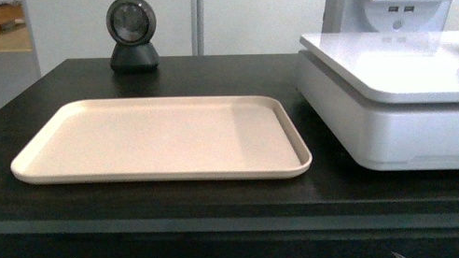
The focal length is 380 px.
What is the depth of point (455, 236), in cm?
34.4
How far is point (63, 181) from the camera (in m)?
0.365
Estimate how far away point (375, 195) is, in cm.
33.6
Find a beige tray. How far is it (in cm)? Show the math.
Location: (209, 136)
Opposite edges: (29, 142), (300, 136)
Span in the image = √((300 − 29)² + (142 − 136)²) = 271 px
Physical span ≈ 30.7 cm
Distance = focal length × physical span / span in the image = 380 × 30.7 / 271 = 43.0 cm
